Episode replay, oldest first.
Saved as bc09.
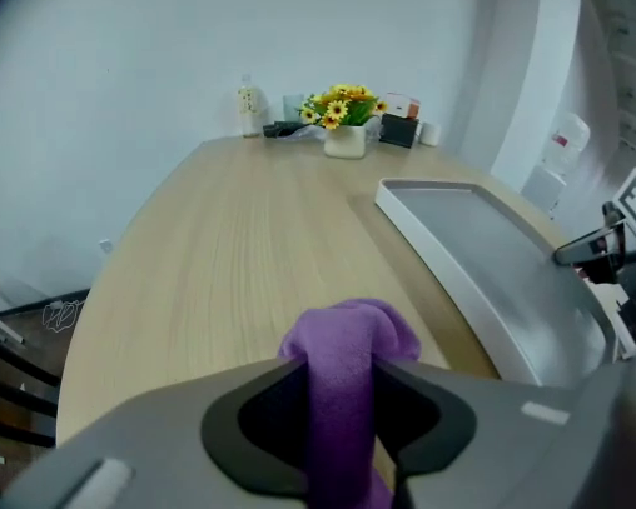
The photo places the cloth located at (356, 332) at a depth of 0.089 m.
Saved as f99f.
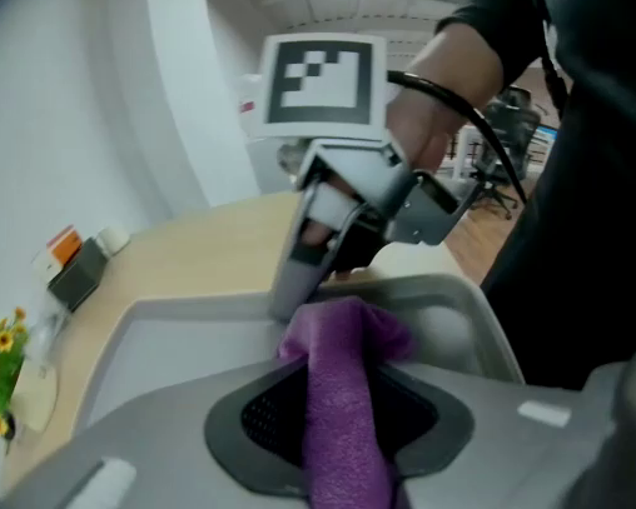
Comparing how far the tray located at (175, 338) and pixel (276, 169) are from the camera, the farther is pixel (276, 169).
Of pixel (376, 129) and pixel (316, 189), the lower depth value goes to pixel (376, 129).
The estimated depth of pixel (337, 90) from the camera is 0.072 m.
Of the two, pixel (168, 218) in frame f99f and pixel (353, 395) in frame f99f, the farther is pixel (168, 218) in frame f99f.
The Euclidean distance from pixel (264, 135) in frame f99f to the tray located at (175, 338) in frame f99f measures 0.198 m.
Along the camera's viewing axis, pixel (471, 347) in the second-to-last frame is 0.118 m out.
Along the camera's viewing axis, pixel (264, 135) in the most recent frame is 0.082 m out.
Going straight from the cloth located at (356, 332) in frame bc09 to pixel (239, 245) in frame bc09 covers 0.169 m.
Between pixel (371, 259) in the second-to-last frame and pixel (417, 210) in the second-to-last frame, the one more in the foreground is pixel (371, 259) in the second-to-last frame.
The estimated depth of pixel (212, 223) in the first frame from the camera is 0.242 m.
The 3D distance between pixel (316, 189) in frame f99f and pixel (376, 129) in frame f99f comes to 0.043 m.
